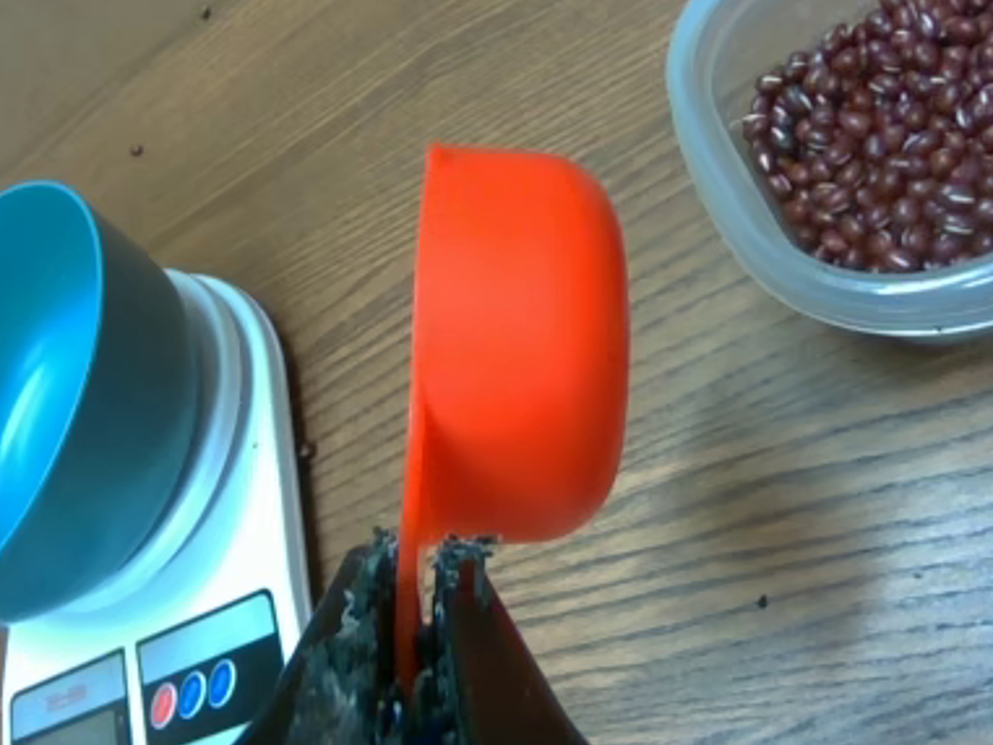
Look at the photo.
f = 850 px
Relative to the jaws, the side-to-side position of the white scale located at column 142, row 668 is 10.6 cm to the left.
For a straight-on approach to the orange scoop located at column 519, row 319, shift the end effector 1.0 cm to the right and 2.8 cm up.
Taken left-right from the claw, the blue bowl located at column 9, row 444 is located 18.8 cm to the left.
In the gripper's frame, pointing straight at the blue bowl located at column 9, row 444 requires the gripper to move down.
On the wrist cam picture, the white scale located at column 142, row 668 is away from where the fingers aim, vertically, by 18.1 cm down.
